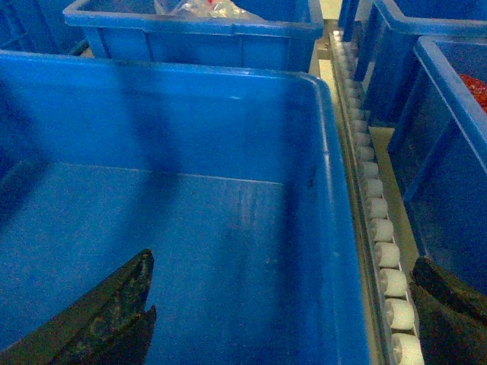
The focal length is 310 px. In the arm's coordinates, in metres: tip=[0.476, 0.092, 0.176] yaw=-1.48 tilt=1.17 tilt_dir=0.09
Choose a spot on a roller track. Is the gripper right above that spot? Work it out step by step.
Roller track: at (377, 229)
Where the gripper would land: (260, 359)
Error right in the picture ≈ 0.154 m
Error up in the picture ≈ 0.158 m
Picture right, in the arm's axes = (cos(yaw), sin(yaw)) = (cos(-1.48), sin(-1.48)) = (0.091, -0.996)
Picture up, in the arm's axes = (-sin(yaw), cos(yaw)) = (0.996, 0.091)
Move = error right × picture right + error up × picture up = 0.154 × (0.091, -0.996) + 0.158 × (0.996, 0.091) = (0.171, -0.139) m
Target = tip + move = (0.476, 0.092) + (0.171, -0.139) = (0.647, -0.047) m
Distance to move = √(0.171² + (-0.139)²) = 0.220 m
Lined up (within 0.02 m)? 0.220 ≥ 0.02, so no
